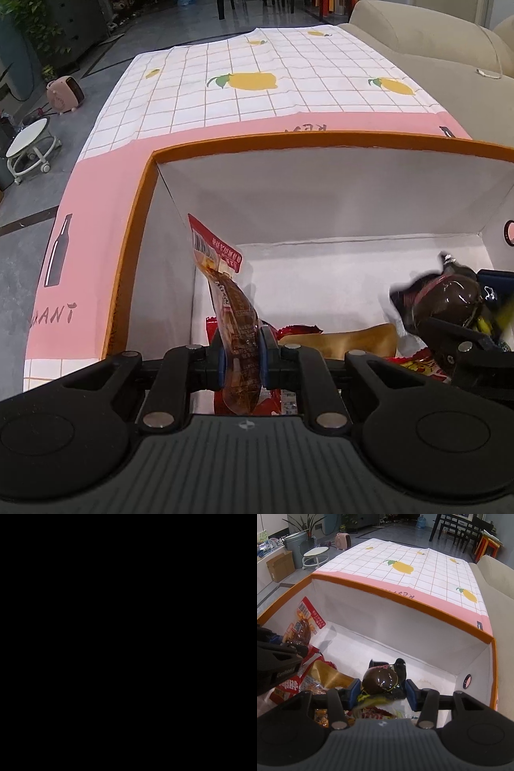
Is the box at (343, 143) or is the red pack at (233, 312) the farther one from the camera?
Answer:
box
When you look at this picture and think about how far things are from the camera, which would you say is nearer, the surface at (19, 189) or the surface at (466, 131)?
Answer:
surface at (466, 131)
Which is the closer of the two, the surface at (450, 265) or the surface at (189, 192)?
Answer:
surface at (450, 265)
Camera-to-surface at (240, 210) range (centimeters)? Round it. Number only.
Answer:
21
Along the viewing direction, how far away is the surface at (284, 306) (centimeters)? Round it. Number only.
Answer:
23
What's the depth of the surface at (153, 26) in this frame (centimeters)? Round it. Number only.
Answer:
242
